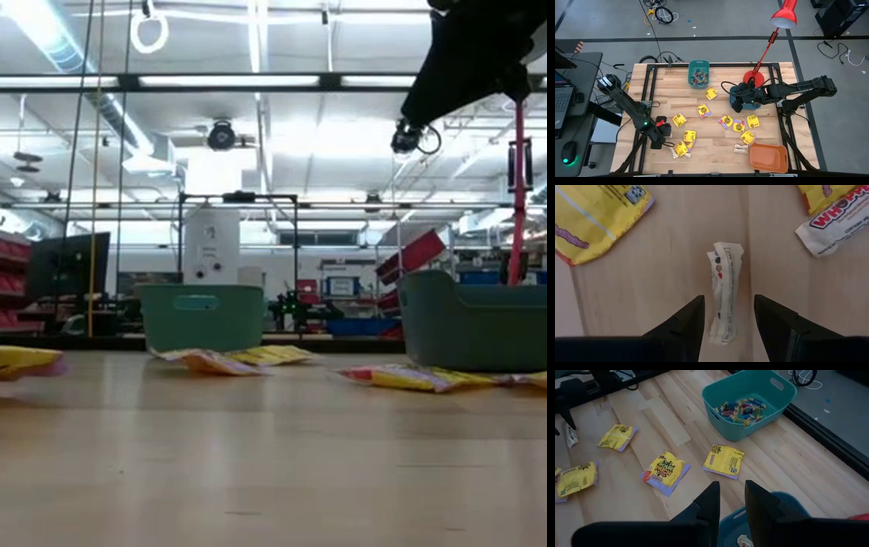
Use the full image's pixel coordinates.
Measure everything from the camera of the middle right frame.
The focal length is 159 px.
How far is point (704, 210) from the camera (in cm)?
11.5
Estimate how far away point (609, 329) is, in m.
0.129
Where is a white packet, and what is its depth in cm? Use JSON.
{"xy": [834, 219], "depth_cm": 10.7}
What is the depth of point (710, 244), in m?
0.119
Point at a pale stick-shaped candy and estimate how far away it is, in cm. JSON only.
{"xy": [723, 291], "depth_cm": 10.9}
